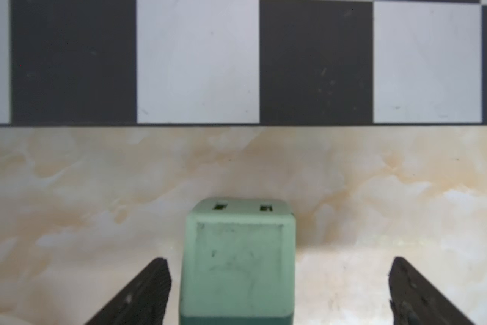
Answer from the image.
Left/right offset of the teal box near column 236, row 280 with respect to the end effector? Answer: Left 1.6 centimetres
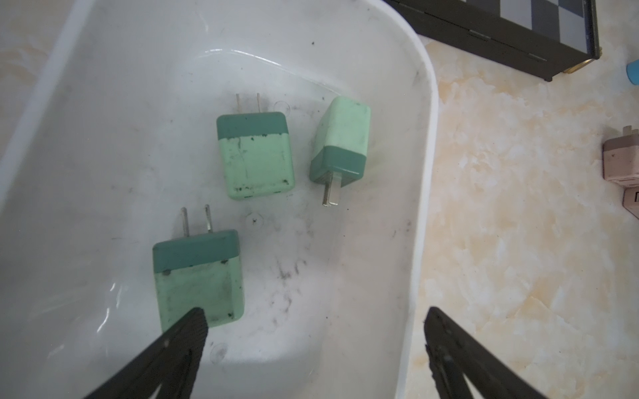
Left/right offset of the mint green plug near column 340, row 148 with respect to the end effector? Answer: Right 1.3 centimetres
